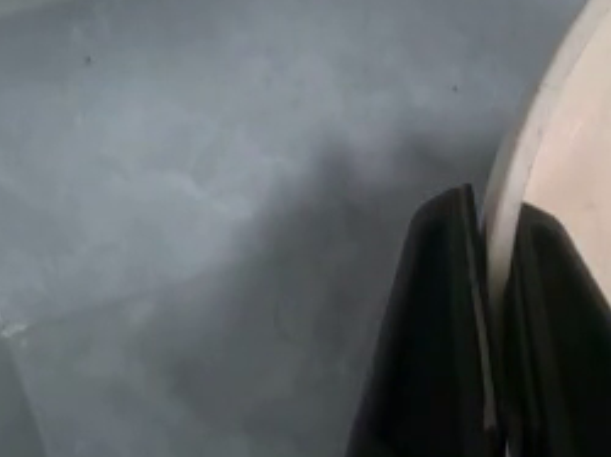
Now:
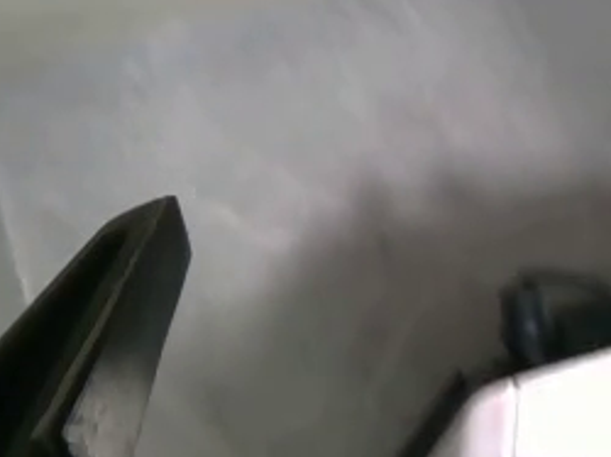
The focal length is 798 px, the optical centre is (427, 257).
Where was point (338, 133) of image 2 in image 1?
[297, 97]
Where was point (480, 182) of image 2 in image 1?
[444, 142]
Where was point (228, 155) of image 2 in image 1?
[184, 124]
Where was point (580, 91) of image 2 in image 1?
[542, 46]
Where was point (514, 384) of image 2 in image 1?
hidden
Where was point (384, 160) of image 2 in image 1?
[346, 123]
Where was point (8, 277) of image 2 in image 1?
out of view
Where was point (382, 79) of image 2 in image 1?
[339, 40]
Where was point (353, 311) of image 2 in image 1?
[320, 278]
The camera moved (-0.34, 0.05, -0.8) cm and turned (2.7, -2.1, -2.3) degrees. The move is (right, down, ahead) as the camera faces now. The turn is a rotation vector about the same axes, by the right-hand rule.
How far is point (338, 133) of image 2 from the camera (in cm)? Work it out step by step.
In image 1: (297, 97)
Lens distortion: small
Corrected for the turn = (297, 97) rotated by (-2.7, 2.1, 2.3) degrees = (333, 132)
Disparity in x = 333 - 338 = -5 px, too small to triangulate
Estimated depth ≈ 70.4 cm
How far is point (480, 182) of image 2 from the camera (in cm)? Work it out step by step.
In image 1: (444, 142)
Lens distortion: small
Corrected for the turn = (444, 142) rotated by (-2.7, 2.1, 2.3) degrees = (477, 181)
Disparity in x = 477 - 480 = -3 px, too small to triangulate
Estimated depth ≈ 71.0 cm
